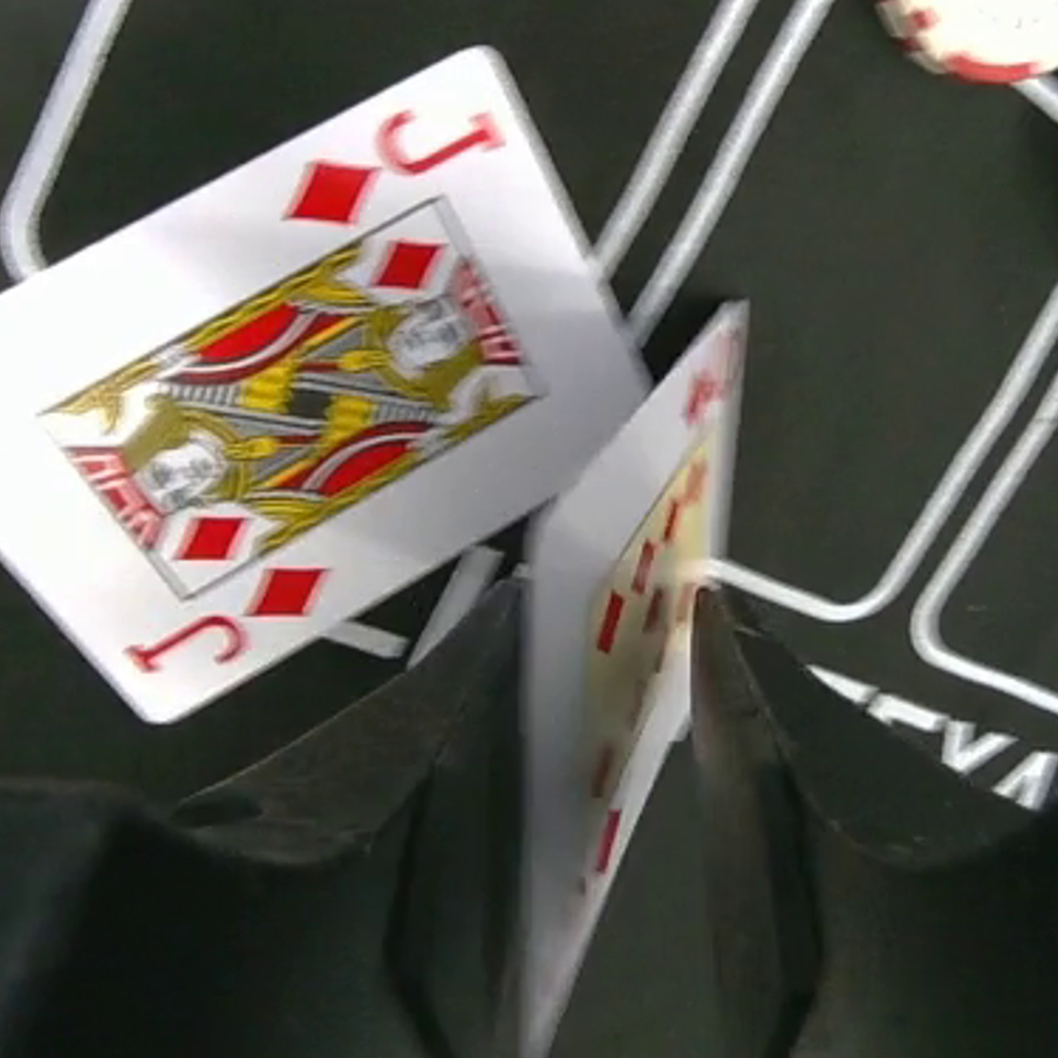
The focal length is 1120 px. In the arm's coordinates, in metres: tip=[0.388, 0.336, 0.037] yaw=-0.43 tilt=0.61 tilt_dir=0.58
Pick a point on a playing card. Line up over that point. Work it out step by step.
Playing card: at (230, 425)
Going straight down, the gripper lands at: (614, 605)
Offset right in the picture ≈ -0.046 m
Offset up in the picture ≈ 0.023 m
Picture right, in the arm's axes = (cos(yaw), sin(yaw)) = (cos(-0.43), sin(-0.43)) = (0.909, -0.417)
Picture up, in the arm's axes = (-sin(yaw), cos(yaw)) = (0.417, 0.909)
Move = offset right * picture right + offset up * picture up = -0.046 * (0.909, -0.417) + 0.023 * (0.417, 0.909) = (-0.032, 0.040) m
Target = tip + move = (0.388, 0.336) + (-0.032, 0.040) = (0.356, 0.376) m
Length of the move = sqrt((-0.032)^2 + 0.040^2) = 0.051 m
Lined up to begin with (within 0.02 m)? 0.051 >= 0.02, so no
